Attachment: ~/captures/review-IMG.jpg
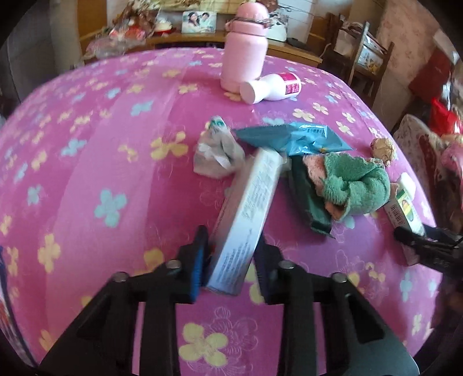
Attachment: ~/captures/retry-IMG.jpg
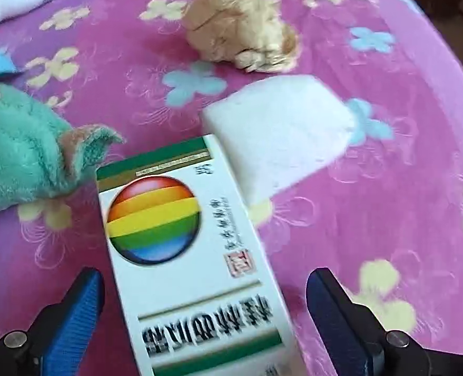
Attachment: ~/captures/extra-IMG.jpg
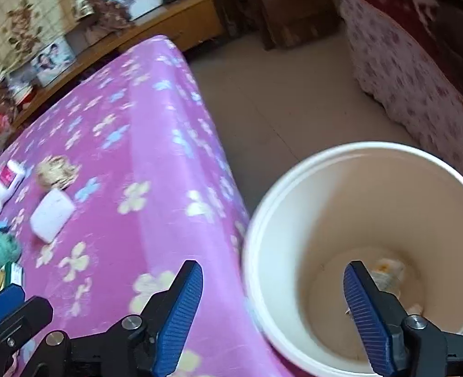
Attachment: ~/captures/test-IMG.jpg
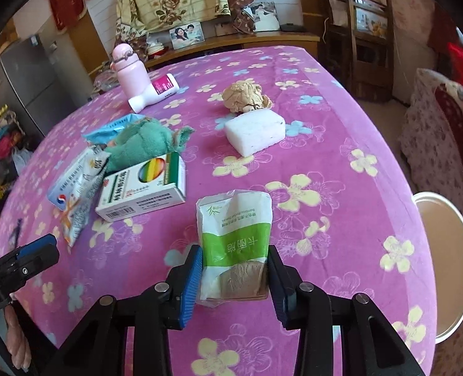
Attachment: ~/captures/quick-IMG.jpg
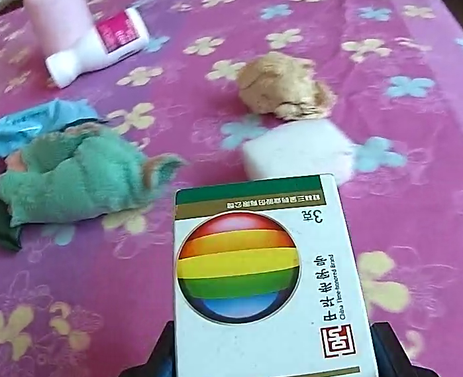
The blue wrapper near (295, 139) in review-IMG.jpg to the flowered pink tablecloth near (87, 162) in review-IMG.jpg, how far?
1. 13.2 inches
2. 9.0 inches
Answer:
2
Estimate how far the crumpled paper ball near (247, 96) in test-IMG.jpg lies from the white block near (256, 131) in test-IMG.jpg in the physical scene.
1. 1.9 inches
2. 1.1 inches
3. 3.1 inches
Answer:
3
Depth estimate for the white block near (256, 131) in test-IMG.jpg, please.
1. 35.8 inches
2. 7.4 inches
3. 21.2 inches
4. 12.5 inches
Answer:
2
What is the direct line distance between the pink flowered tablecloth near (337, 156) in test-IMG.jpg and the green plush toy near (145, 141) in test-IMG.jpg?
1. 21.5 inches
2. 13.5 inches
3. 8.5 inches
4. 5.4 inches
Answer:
3
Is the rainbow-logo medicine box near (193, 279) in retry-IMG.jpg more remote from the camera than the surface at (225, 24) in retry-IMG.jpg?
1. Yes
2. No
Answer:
2
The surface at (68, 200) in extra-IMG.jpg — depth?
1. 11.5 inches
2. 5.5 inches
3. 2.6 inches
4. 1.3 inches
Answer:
1
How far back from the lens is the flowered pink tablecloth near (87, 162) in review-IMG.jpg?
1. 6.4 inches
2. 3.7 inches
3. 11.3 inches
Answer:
1
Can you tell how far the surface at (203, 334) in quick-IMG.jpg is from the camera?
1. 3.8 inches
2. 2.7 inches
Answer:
1
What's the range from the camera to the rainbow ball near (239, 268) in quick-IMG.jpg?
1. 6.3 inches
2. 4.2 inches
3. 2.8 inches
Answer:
2
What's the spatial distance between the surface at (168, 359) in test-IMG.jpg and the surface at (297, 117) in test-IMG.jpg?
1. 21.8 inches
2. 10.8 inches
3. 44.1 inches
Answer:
2
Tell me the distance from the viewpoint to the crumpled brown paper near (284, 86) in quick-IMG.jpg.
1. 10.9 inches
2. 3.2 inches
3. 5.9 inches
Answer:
1
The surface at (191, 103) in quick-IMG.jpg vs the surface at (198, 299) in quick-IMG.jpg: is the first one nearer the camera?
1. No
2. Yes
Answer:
1
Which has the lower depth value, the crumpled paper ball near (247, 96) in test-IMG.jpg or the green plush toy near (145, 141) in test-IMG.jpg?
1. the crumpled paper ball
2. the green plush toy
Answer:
2
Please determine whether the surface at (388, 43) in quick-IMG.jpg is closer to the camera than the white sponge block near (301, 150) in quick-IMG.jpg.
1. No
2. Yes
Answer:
1
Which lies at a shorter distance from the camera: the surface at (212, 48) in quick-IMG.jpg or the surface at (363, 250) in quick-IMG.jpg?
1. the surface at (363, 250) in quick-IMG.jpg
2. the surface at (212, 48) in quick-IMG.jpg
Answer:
1
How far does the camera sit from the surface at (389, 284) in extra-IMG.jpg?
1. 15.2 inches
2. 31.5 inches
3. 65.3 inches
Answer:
1
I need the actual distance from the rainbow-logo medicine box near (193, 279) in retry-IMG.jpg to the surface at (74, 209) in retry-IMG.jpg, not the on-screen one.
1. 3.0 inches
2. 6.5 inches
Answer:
1
